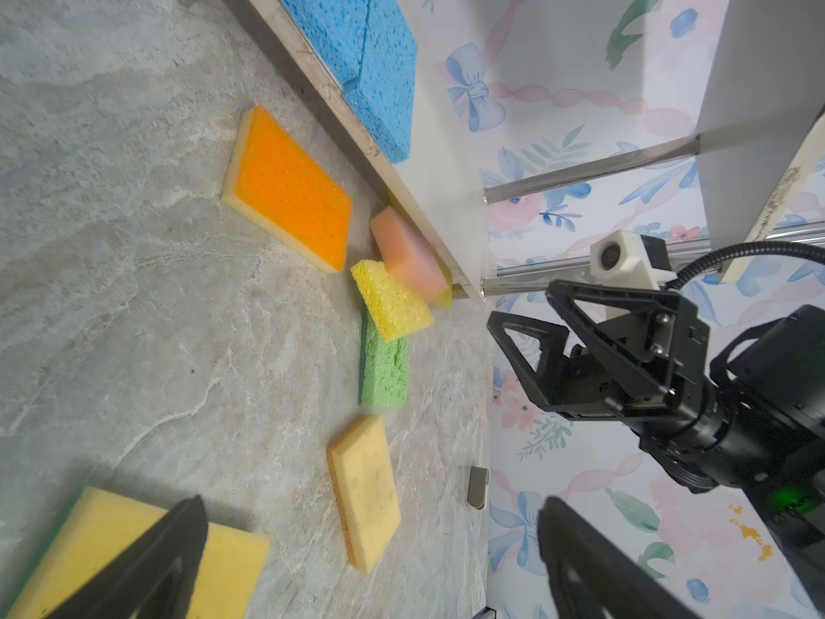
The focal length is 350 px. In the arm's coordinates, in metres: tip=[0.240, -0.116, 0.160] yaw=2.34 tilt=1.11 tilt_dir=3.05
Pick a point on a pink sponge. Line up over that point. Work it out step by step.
Pink sponge: at (408, 256)
Going straight down, the gripper lands at: (116, 454)
Error right in the picture ≈ 0.226 m
Error up in the picture ≈ 0.150 m
Picture right, in the arm's axes = (cos(yaw), sin(yaw)) = (cos(2.34), sin(2.34)) = (-0.696, 0.718)
Picture up, in the arm's axes = (-sin(yaw), cos(yaw)) = (-0.718, -0.696)
Move = error right × picture right + error up × picture up = 0.226 × (-0.696, 0.718) + 0.150 × (-0.718, -0.696) = (-0.265, 0.058) m
New position = tip + move = (0.240, -0.116) + (-0.265, 0.058) = (-0.025, -0.058) m
Distance to move = √((-0.265)² + 0.058²) = 0.271 m
Lined up to begin with (within 0.02 m)? 0.271 ≥ 0.02, so no
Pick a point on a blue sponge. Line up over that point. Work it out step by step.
Blue sponge: at (380, 93)
Going straight down, the gripper lands at: (116, 454)
Error right in the picture ≈ 0.119 m
Error up in the picture ≈ 0.236 m
Picture right, in the arm's axes = (cos(yaw), sin(yaw)) = (cos(2.34), sin(2.34)) = (-0.696, 0.718)
Picture up, in the arm's axes = (-sin(yaw), cos(yaw)) = (-0.718, -0.696)
Move = error right × picture right + error up × picture up = 0.119 × (-0.696, 0.718) + 0.236 × (-0.718, -0.696) = (-0.252, -0.079) m
New position = tip + move = (0.240, -0.116) + (-0.252, -0.079) = (-0.012, -0.195) m
Distance to move = √((-0.252)² + (-0.079)²) = 0.264 m
Lined up to begin with (within 0.02 m)? 0.264 ≥ 0.02, so no
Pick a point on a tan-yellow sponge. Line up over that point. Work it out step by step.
Tan-yellow sponge: at (401, 312)
Going straight down, the gripper lands at: (116, 454)
Error right in the picture ≈ 0.220 m
Error up in the picture ≈ 0.095 m
Picture right, in the arm's axes = (cos(yaw), sin(yaw)) = (cos(2.34), sin(2.34)) = (-0.696, 0.718)
Picture up, in the arm's axes = (-sin(yaw), cos(yaw)) = (-0.718, -0.696)
Move = error right × picture right + error up × picture up = 0.220 × (-0.696, 0.718) + 0.095 × (-0.718, -0.696) = (-0.221, 0.092) m
New position = tip + move = (0.240, -0.116) + (-0.221, 0.092) = (0.019, -0.024) m
Distance to move = √((-0.221)² + 0.092²) = 0.239 m
Lined up to begin with (within 0.02 m)? 0.239 ≥ 0.02, so no
